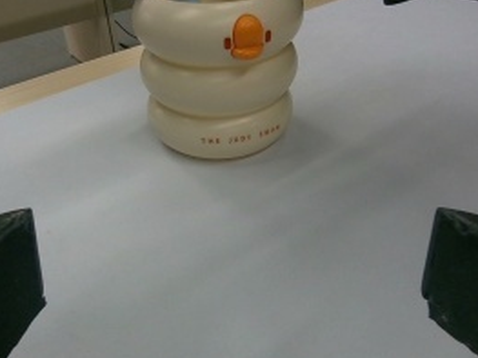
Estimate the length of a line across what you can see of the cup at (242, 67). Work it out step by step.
True span ≈ 9.8 cm
Edge pixels: (140, 67), (297, 67)
Span in the image = 297 − 140 = 157 px
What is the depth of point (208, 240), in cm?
22.0
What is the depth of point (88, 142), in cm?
29.8
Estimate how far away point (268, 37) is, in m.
0.209
